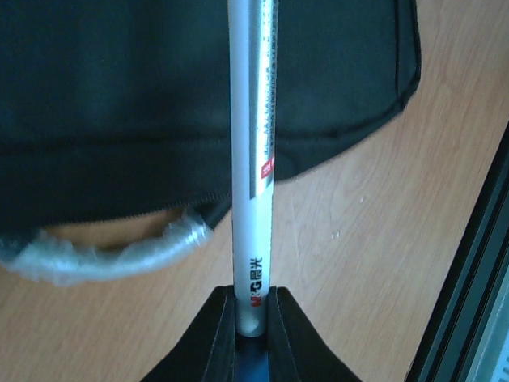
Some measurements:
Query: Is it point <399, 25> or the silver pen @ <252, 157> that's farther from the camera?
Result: Point <399, 25> is further away.
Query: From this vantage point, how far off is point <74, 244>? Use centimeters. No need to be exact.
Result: Around 17cm.
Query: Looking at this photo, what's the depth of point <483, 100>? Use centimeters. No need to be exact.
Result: Close to 30cm.
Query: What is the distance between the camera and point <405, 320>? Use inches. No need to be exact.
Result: 10in, roughly.
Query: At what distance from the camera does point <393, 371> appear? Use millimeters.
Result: Point <393, 371> sits about 261mm away.
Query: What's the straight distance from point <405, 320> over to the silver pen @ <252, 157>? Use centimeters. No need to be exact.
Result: Close to 26cm.
